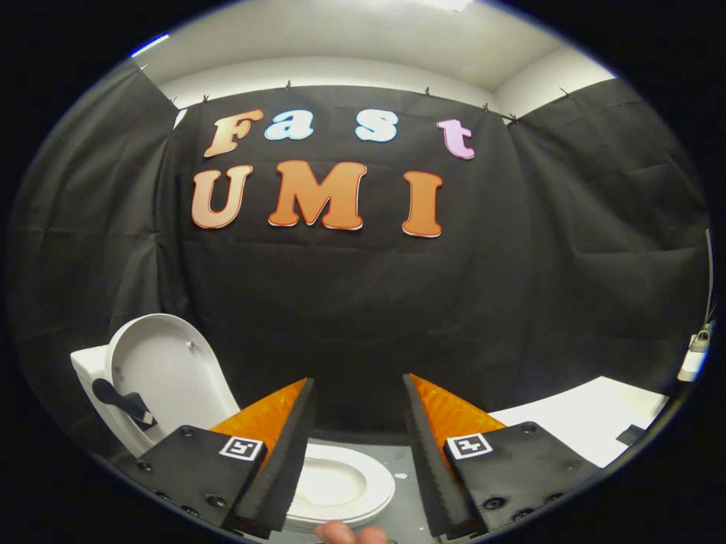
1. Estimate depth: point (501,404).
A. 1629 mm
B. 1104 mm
B
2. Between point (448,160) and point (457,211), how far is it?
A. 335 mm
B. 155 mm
A
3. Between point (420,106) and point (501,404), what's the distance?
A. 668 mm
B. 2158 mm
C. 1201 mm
B
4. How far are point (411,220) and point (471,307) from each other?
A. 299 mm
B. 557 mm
B
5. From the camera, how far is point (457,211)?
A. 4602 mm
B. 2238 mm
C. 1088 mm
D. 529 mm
C
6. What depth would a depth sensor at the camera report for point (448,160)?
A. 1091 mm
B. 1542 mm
A
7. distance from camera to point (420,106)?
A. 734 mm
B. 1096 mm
B
